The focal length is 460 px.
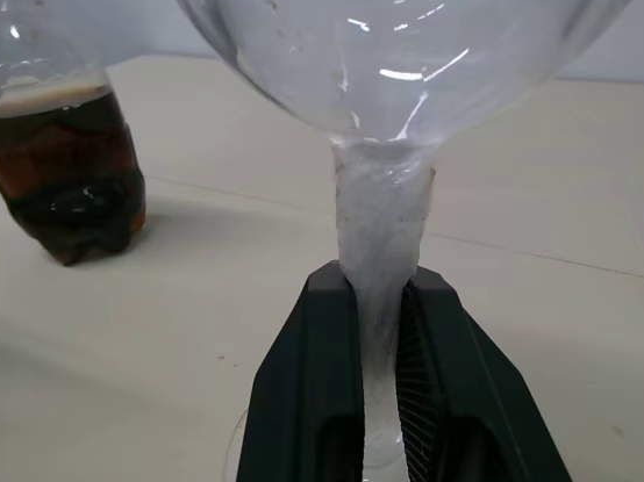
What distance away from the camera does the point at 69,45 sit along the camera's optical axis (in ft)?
0.724

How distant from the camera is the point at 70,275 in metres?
0.253

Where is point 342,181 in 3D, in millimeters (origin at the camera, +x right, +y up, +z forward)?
(3, 10, 77)

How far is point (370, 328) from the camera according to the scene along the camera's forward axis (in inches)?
3.36

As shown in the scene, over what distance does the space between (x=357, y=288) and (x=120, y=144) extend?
21.1 centimetres

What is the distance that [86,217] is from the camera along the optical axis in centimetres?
24.2

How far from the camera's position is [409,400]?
75 millimetres

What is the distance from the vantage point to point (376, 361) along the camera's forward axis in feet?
0.290

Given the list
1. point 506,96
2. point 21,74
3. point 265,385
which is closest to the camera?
point 265,385

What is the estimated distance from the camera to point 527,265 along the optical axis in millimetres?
232

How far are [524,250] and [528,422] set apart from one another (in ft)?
0.658

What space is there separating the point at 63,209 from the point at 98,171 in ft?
0.088

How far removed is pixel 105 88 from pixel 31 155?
0.162ft

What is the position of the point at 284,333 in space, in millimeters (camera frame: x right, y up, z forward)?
(-6, -14, 70)

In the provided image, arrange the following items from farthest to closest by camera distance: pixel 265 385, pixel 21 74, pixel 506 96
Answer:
pixel 21 74 > pixel 506 96 > pixel 265 385

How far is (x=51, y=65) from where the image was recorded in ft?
0.699

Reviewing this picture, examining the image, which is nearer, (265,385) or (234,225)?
(265,385)

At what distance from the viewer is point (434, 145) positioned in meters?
0.078

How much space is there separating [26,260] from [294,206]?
0.163 m

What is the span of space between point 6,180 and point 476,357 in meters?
0.247

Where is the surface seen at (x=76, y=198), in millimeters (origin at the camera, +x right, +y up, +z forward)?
(-129, 23, 238)

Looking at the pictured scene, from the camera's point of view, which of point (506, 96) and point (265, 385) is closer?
point (265, 385)

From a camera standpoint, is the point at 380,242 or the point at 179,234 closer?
the point at 380,242
